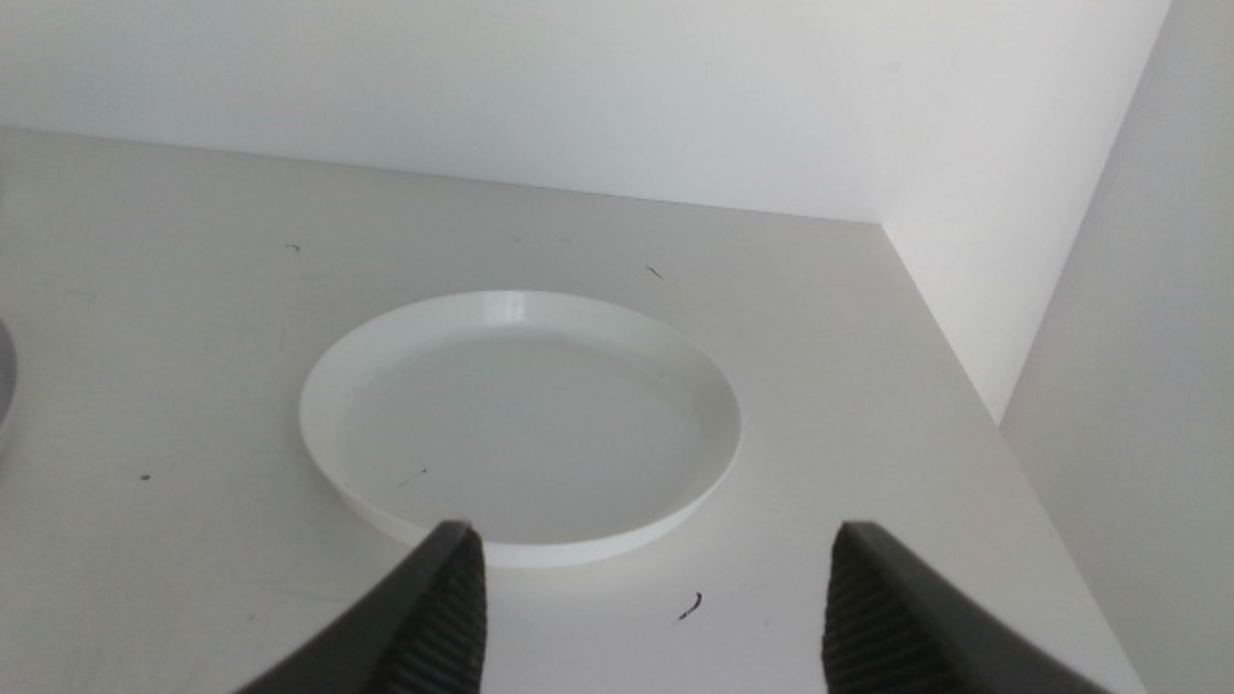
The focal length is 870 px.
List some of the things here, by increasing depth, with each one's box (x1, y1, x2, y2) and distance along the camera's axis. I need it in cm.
- gray round object: [0, 322, 17, 449], 37.7 cm
- white round tray: [301, 291, 740, 567], 38.7 cm

